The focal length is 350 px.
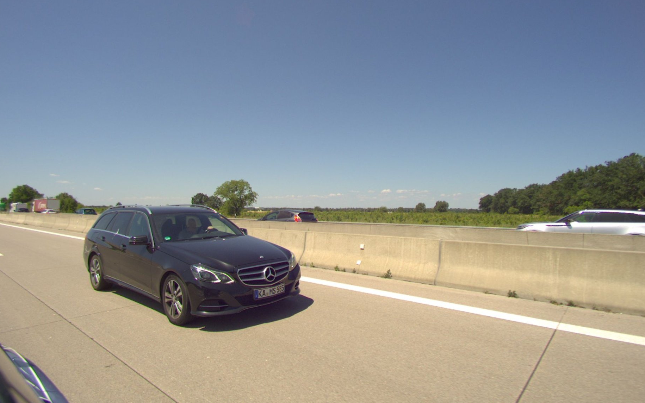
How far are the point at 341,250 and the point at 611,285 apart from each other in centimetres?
475

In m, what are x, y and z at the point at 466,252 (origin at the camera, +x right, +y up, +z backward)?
(2.58, -0.89, -6.39)

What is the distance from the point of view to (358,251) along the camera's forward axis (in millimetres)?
7807

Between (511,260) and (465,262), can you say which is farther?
(465,262)

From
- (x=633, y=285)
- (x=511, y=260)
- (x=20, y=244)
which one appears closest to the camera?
(x=633, y=285)

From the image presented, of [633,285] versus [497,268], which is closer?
[633,285]

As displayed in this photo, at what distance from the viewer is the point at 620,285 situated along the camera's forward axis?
197 inches

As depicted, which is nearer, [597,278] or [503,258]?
[597,278]

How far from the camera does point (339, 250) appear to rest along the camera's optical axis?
813 cm

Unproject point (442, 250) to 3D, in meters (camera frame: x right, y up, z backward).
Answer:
(2.25, -0.89, -6.63)

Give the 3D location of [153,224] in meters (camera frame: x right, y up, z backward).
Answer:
(-3.98, -0.53, -8.17)

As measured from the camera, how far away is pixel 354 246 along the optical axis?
7.96 metres

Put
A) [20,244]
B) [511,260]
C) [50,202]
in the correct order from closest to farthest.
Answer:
[511,260], [20,244], [50,202]

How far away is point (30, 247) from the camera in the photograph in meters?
13.0

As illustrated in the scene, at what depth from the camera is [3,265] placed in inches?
352

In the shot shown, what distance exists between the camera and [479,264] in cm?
622

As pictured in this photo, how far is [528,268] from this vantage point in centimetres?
573

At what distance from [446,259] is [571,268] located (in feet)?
6.12

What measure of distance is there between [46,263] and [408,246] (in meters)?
9.48

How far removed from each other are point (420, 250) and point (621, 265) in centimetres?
298

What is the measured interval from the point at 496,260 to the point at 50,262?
11.0m

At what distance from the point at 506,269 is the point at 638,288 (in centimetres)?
163

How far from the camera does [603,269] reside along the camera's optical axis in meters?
5.18
